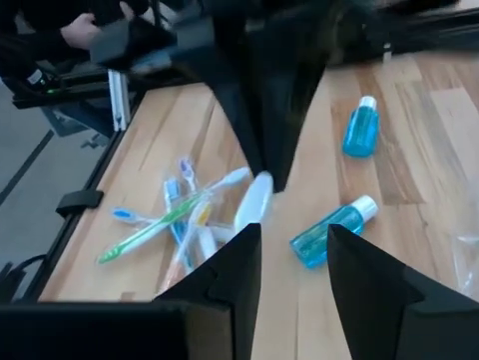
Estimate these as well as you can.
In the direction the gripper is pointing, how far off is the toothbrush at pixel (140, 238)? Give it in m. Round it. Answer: 0.20 metres.
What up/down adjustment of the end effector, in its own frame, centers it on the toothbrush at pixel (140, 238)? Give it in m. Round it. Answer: Down 0.12 metres.
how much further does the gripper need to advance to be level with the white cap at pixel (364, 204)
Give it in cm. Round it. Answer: 19 centimetres.
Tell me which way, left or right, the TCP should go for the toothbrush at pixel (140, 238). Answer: Left.
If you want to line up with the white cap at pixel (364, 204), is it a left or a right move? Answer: Right.
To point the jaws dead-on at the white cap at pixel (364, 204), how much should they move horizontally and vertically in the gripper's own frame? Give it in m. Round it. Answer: Right 0.09 metres, down 0.08 metres.
